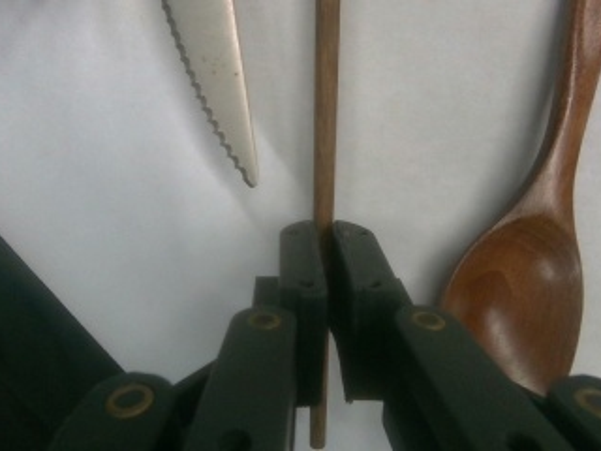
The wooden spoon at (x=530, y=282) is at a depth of 4.6 in.
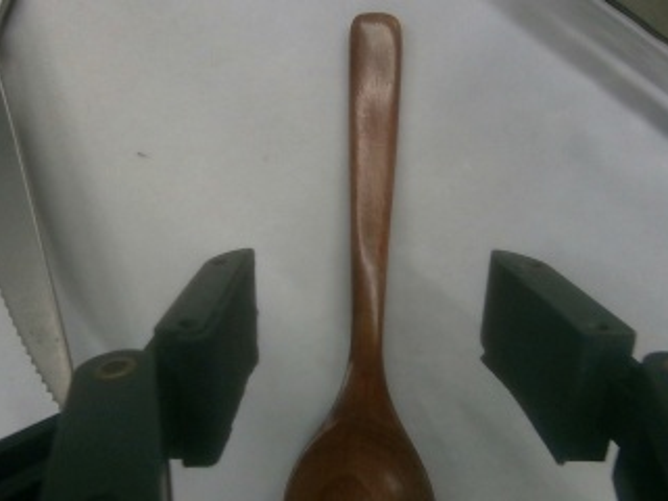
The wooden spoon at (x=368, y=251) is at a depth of 5.1 in.
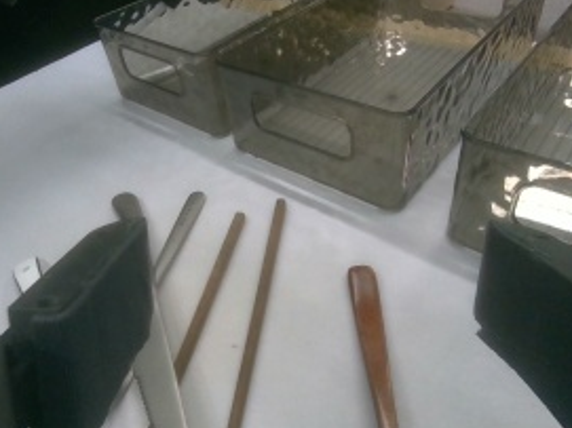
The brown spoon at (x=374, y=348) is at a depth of 9.1 in.
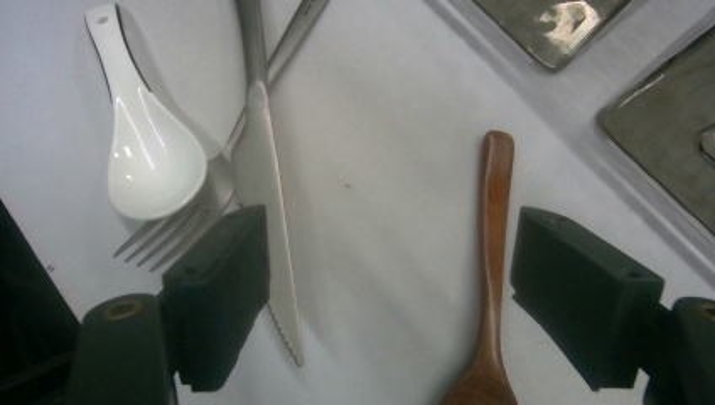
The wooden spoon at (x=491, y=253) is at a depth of 6.8 in.
